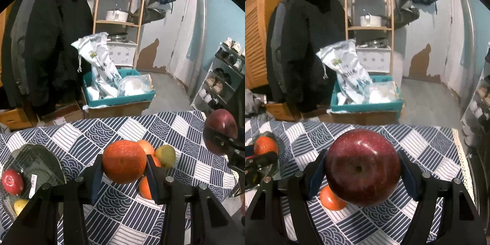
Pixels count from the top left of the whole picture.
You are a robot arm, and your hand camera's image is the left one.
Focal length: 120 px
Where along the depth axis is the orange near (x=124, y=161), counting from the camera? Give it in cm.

9.4 cm

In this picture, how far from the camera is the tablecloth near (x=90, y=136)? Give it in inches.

12.9 in

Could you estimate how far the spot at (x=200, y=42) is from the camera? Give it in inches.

37.2 in

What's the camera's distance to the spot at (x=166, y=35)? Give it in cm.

124.4 cm

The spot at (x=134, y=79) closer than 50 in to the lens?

Yes

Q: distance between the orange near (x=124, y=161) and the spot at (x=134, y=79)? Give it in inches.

20.9 in

